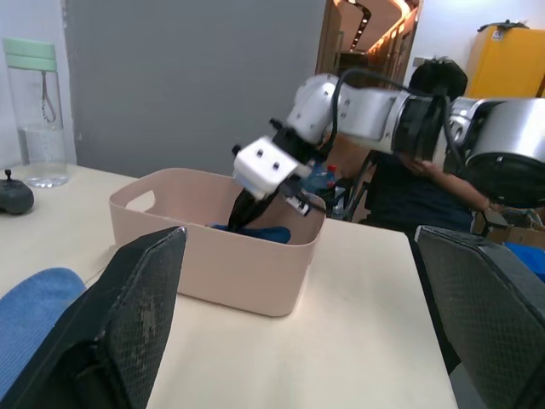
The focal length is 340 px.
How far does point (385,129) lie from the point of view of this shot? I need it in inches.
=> about 12.7 in
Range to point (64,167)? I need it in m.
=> about 0.641 m
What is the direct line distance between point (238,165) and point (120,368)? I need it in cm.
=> about 25.7 cm
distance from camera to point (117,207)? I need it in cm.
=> about 34.5 cm
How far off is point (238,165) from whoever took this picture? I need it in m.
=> about 0.308 m
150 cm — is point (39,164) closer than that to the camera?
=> yes
